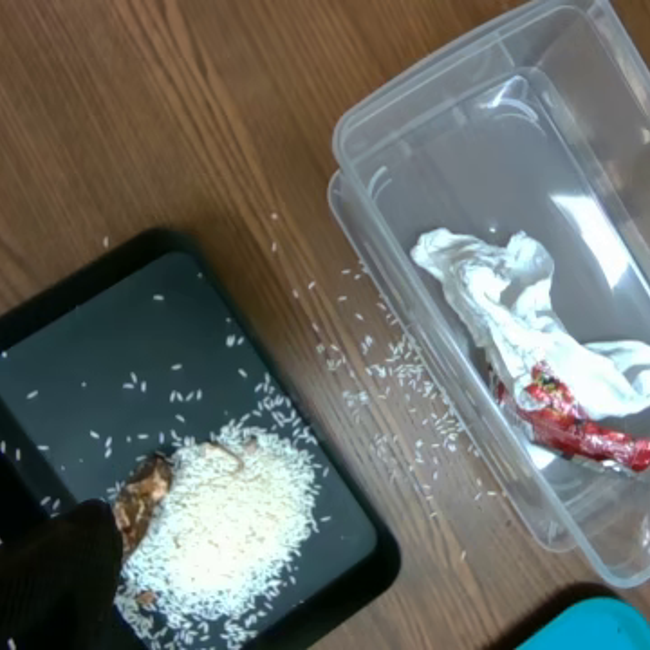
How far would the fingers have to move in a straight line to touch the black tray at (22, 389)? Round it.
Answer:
36 cm.
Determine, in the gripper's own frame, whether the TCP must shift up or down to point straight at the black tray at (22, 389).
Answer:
Down.
